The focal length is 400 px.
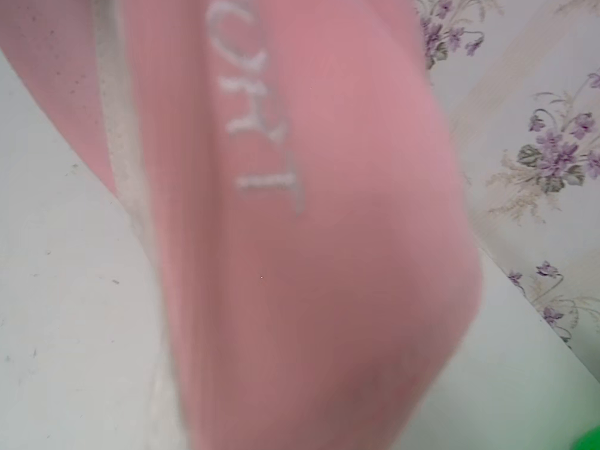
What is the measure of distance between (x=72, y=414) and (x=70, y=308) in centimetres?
7.3

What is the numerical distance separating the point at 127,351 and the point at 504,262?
0.470m

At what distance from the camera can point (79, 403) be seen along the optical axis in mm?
247

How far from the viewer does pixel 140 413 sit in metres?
0.261

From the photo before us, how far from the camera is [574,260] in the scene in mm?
503

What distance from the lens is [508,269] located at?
21.69 inches

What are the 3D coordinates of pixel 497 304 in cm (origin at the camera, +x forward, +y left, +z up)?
(48.5, -21.5, -8.4)

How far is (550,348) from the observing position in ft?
1.569

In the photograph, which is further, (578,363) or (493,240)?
(493,240)

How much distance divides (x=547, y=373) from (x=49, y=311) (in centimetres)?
47.8

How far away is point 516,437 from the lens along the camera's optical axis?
38.5 centimetres

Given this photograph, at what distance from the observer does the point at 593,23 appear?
1.496 feet

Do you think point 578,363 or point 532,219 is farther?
point 532,219

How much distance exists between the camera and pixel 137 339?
0.946ft

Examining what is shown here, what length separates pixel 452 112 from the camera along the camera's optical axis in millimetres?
566

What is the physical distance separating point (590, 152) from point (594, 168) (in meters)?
0.017

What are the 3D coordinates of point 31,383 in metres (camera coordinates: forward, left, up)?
(0.241, 0.179, -0.099)

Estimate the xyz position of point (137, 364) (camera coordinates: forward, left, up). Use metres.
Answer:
(0.278, 0.120, -0.096)

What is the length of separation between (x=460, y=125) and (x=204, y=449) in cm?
55.4

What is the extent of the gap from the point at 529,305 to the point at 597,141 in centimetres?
17.7
